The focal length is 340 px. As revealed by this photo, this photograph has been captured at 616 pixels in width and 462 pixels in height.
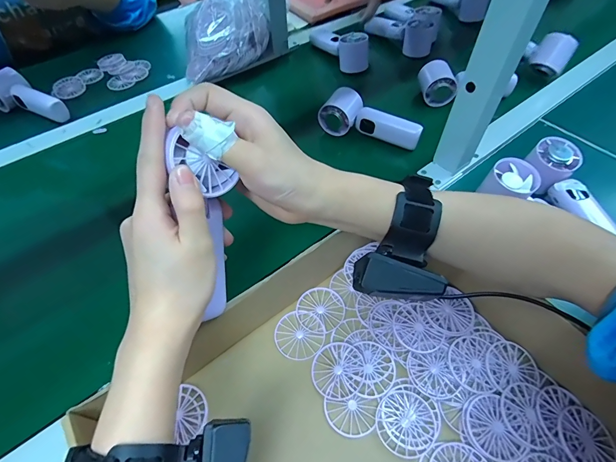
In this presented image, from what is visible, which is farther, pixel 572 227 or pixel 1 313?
pixel 1 313

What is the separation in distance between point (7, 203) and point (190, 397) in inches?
45.36

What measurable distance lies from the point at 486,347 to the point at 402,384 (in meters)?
0.09

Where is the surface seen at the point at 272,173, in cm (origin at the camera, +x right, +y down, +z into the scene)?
(-2.4, -3.9, 23.5)

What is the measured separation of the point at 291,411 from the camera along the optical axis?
356 millimetres

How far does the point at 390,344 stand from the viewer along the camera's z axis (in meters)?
0.34

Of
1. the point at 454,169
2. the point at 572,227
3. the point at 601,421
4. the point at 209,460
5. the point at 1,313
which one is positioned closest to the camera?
the point at 209,460

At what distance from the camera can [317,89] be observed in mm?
755

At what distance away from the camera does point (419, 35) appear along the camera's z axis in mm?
649

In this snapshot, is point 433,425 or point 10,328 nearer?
point 433,425

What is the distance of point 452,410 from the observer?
0.31 meters

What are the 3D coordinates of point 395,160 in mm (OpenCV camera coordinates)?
(139, -112, 550)

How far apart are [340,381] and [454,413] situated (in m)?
0.10

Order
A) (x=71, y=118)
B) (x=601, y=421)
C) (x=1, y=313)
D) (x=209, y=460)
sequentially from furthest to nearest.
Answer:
(x=1, y=313) > (x=71, y=118) > (x=601, y=421) > (x=209, y=460)

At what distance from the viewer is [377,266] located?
266mm

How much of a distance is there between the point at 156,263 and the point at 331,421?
0.21 meters

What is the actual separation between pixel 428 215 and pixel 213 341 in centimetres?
24.6

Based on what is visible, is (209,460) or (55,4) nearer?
(209,460)

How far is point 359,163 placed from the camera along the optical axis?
1.891 ft

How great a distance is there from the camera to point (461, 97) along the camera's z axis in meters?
0.41

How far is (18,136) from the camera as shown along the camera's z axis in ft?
2.02

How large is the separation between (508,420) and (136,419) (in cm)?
29.1

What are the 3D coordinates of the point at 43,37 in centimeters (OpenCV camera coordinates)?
(-53.2, -38.9, 69.3)
